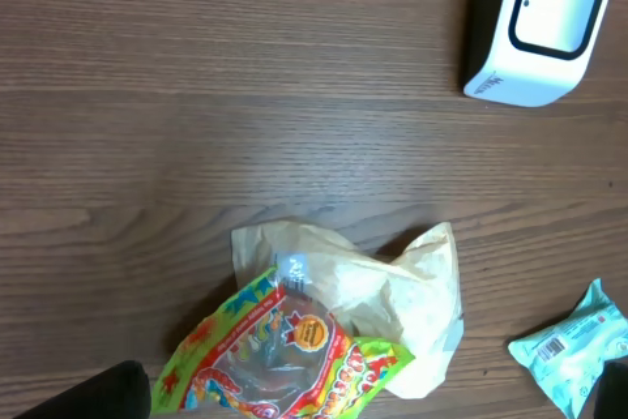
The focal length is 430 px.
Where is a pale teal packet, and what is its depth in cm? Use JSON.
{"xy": [563, 353], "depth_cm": 40.2}
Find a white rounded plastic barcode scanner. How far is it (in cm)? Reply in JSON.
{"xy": [530, 47], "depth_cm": 33.1}
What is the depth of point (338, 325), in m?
0.314
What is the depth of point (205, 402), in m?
0.347
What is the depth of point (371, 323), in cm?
33.9
